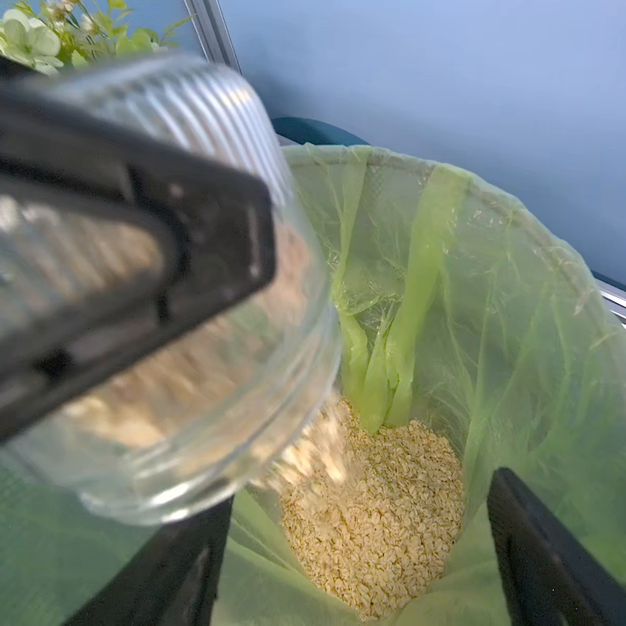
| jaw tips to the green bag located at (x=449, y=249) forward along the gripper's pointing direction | 15.8cm |
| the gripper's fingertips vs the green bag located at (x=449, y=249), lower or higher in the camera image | Lower |
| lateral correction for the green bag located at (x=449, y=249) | Right |
